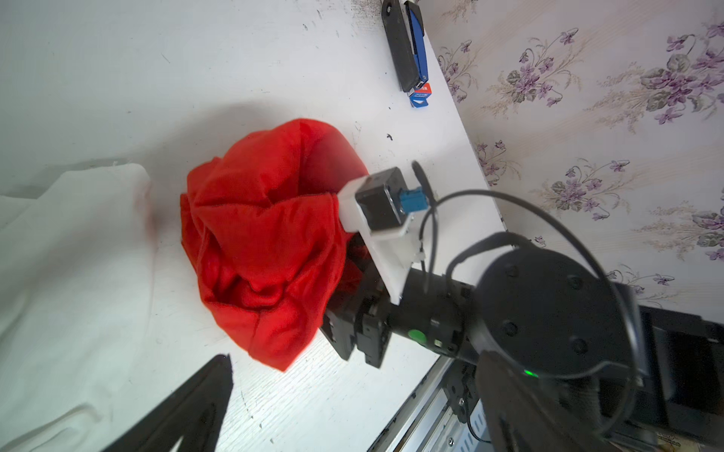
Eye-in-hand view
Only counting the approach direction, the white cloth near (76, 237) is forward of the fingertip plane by eleven centimetres.
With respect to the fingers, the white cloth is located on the left.
